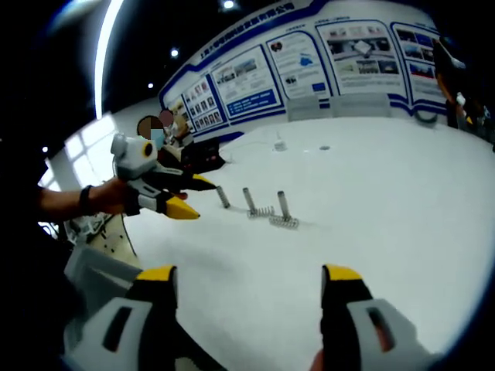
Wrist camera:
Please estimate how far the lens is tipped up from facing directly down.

64°

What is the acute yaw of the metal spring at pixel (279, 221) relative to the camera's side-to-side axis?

39°

